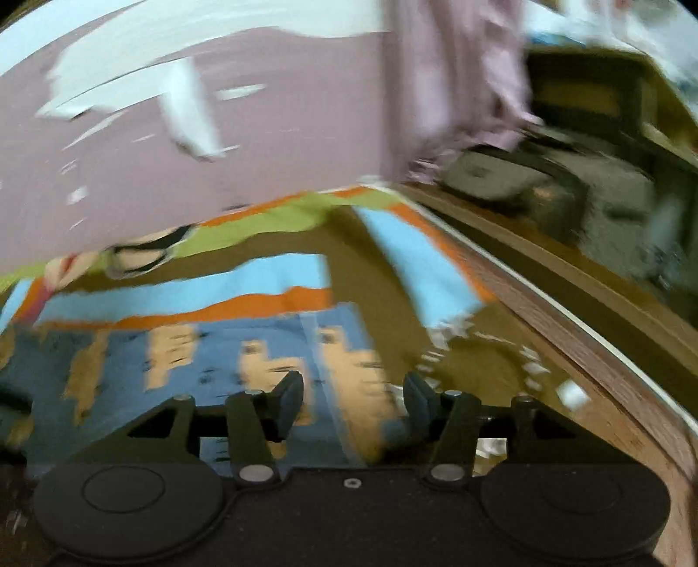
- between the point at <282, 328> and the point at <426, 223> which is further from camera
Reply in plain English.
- That's the point at <426, 223>.
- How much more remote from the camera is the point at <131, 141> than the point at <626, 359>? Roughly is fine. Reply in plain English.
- Something like 180mm.
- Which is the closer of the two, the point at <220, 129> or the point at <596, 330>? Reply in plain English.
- The point at <596, 330> is nearer.
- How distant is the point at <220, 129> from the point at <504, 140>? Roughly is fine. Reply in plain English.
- Roughly 485mm.
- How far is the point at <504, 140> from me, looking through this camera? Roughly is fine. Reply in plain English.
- It's about 474mm away.
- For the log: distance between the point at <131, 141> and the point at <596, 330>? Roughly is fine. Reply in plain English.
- About 695mm apart.
